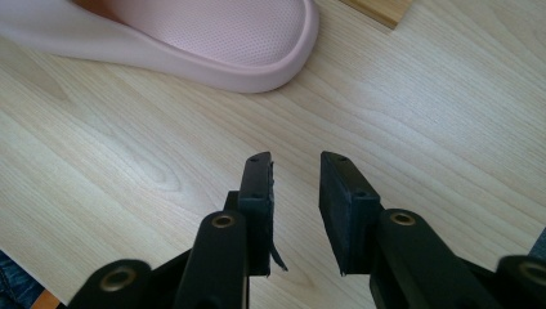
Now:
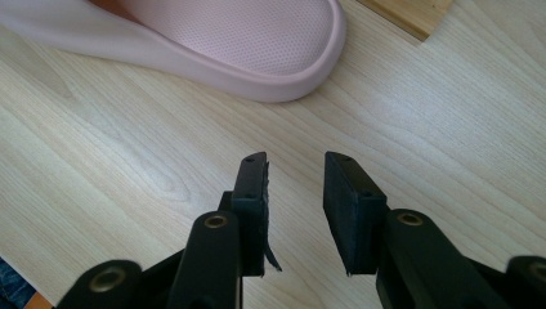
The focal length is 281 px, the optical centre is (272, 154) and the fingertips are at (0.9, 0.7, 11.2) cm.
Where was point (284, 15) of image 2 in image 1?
[259, 10]
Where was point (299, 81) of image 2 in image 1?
[277, 71]
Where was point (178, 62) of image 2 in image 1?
[163, 59]
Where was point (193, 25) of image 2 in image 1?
[175, 23]
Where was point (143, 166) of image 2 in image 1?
[136, 160]
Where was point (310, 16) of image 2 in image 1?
[283, 9]
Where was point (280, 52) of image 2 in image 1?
[256, 44]
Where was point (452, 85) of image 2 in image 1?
[423, 68]
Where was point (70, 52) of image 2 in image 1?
[63, 56]
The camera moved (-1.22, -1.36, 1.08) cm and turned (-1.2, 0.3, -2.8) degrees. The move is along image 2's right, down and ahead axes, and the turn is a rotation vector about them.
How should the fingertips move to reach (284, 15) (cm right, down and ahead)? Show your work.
Match in image 1: (259, 10)
Lens distortion: small
Corrected for the turn = (259, 10) rotated by (1.2, -0.3, 2.8) degrees = (265, 2)
Disparity in x = 265 - 284 = -19 px
Pixels from centre = 265 - 272 = -7 px
Depth = (focal length · move right - pixels from centre · move ahead) / disparity = (281 · (-1.22) - (-7) · 1.08) / (-19) = (-342.82 - (-7.56)) / (-19) = -335.26 / (-19) = 17.6 cm
Right of the camera = (x - centre x) · depth / focal length = (284 - 272) · 17.6 / 281 = 0.8 cm
Down from the camera = (y - centre y) · depth / focal length = (15 - 154) · 17.6 / 281 = -8.7 cm
From the fingertips = (right, down, depth) - fingertips = (0.8, -8.7, 17.6) - (0.9, 0.7, 11.2) = (-0.1, -9.4, 6.4) cm
Between the fingers? no
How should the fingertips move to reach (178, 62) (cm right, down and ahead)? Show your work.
Match in image 1: (163, 59)
Lens distortion: small
Corrected for the turn = (163, 59) rotated by (1.2, -0.3, 2.8) degrees = (165, 47)
Disparity in y = 47 - 62 = -15 px
Pixels from centre = 47 - 154 = -107 px
Depth = (focal length · move down - pixels from centre · move ahead) / disparity = (281 · (-1.36) - (-107) · 1.08) / (-15) = (-382.16 - (-115.56)) / (-15) = -266.6 / (-15) = 17.8 cm
Right of the camera = (x - centre x) · depth / focal length = (178 - 272) · 17.8 / 281 = -6.0 cm
Down from the camera = (y - centre y) · depth / focal length = (62 - 154) · 17.8 / 281 = -5.8 cm
From the fingertips = (right, down, depth) - fingertips = (-6.0, -5.8, 17.8) - (0.9, 0.7, 11.2) = (-6.9, -6.5, 6.6) cm
Between the fingers? no
